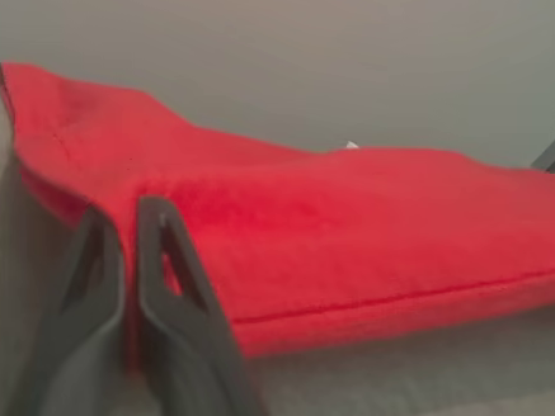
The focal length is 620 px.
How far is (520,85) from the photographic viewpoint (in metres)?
0.673

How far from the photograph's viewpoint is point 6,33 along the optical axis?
446mm

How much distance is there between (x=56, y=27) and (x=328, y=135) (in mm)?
291

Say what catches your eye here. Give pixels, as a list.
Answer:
- garment (409,231)

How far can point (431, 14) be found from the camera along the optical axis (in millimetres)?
570

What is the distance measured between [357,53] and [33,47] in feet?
0.935

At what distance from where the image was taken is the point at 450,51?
60.8 cm

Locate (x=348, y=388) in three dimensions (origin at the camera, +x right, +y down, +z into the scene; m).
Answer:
(0.019, 0.051, 0.187)

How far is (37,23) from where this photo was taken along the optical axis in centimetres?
44.9

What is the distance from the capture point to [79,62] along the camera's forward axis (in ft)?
1.592

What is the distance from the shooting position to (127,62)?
50.1cm

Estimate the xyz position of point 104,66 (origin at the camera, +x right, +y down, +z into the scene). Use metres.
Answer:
(-0.142, -0.118, 0.496)

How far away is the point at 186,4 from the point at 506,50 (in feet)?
1.045

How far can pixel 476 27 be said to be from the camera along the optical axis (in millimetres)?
598
